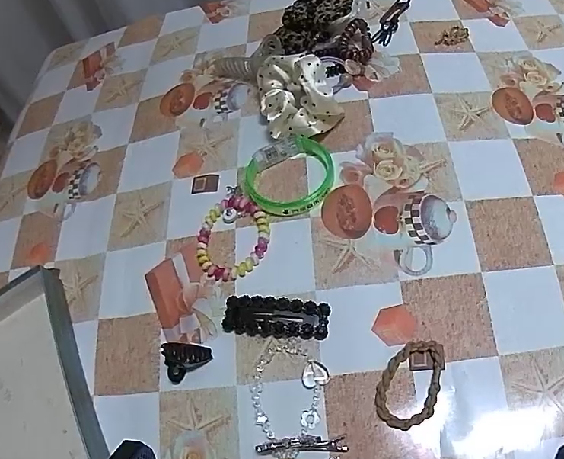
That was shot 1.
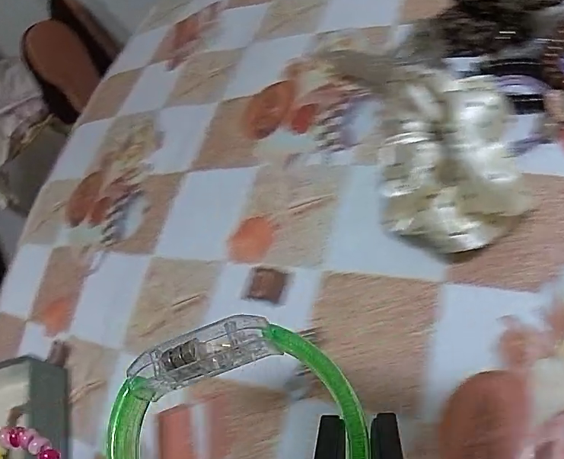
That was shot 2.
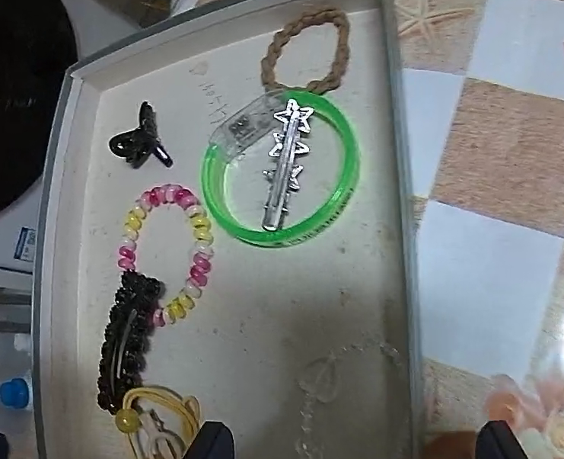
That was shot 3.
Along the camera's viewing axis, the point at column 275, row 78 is 0.246 m out.
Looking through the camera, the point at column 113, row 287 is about 0.262 m away.
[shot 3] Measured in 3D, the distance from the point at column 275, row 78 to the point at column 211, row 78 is 0.043 m.
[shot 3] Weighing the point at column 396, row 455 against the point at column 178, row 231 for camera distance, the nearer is the point at column 396, row 455.
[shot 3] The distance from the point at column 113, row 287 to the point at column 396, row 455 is 0.181 m.
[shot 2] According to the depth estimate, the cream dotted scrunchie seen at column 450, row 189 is 0.197 m from the camera.
